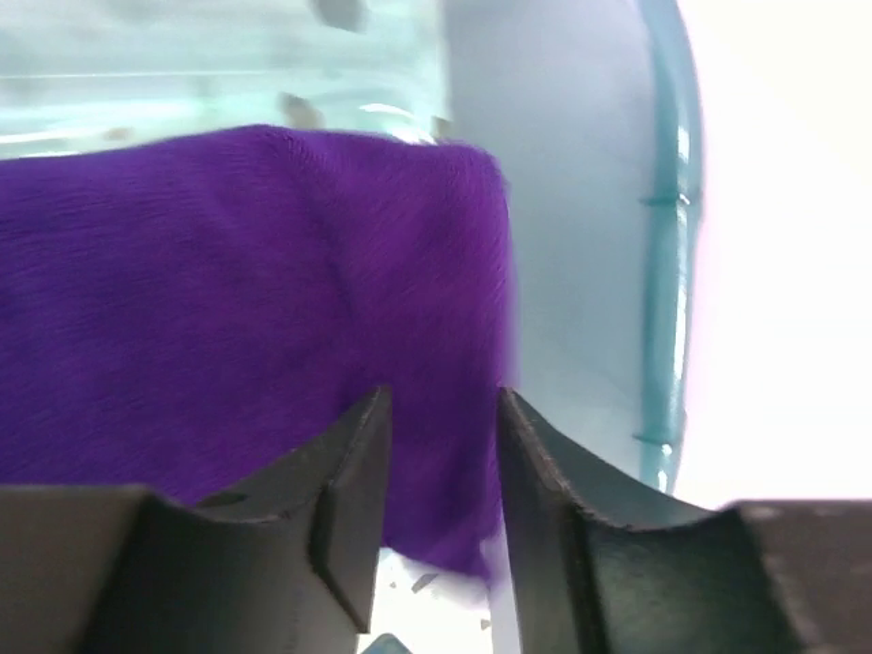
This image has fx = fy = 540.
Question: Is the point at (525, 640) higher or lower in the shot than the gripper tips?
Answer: The point at (525, 640) is lower in the shot.

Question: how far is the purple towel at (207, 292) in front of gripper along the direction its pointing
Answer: To be level with the purple towel at (207, 292), the gripper must still advance 15 millimeters.

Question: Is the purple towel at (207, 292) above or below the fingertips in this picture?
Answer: In the picture, the purple towel at (207, 292) is above the fingertips.

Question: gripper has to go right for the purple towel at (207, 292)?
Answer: No.

